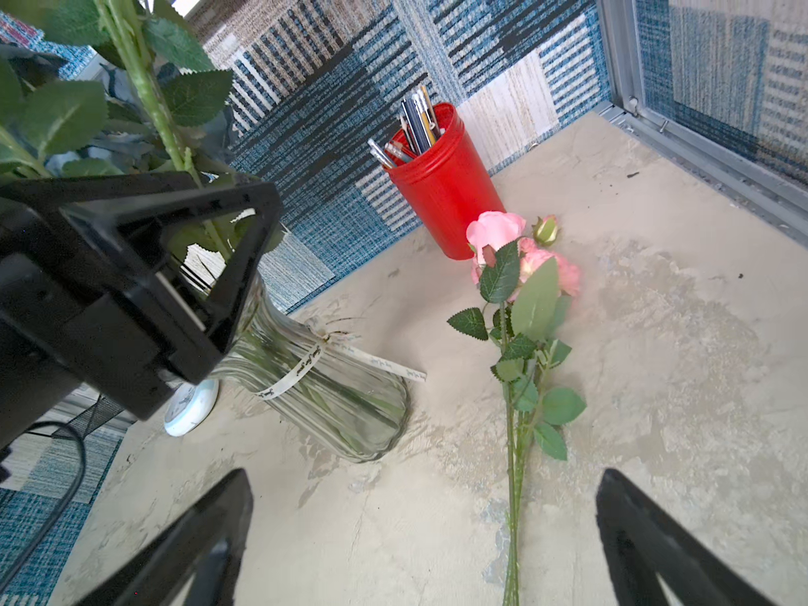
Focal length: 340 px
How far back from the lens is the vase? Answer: About 322 millimeters.
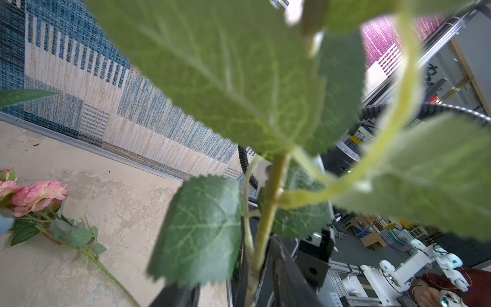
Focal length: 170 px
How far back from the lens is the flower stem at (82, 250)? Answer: About 326 millimeters.
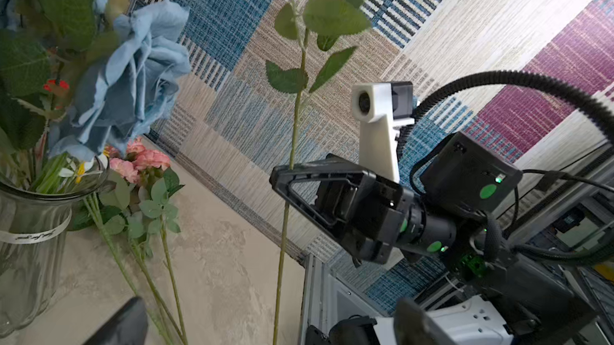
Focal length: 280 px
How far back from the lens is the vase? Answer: About 237 millimeters.
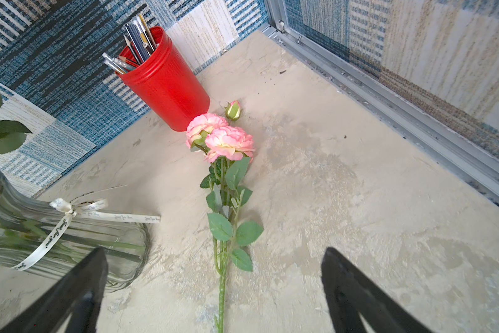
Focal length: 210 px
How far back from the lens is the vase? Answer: About 198 millimeters.
